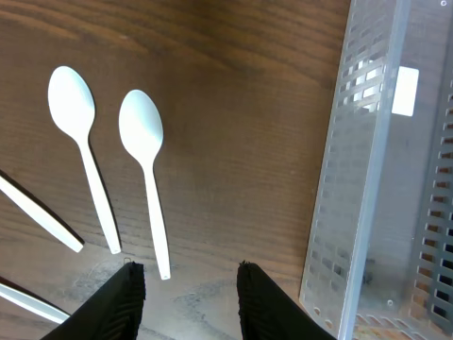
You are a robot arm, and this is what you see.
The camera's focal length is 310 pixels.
claw alignment to the white spoon located at (70, 97) ... 4.0in left; 0.5in up
the container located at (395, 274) distance (gripper tips) ... 11.5in
forward reach from the jaw tips to the white spoon located at (70, 97) ... 7.8in
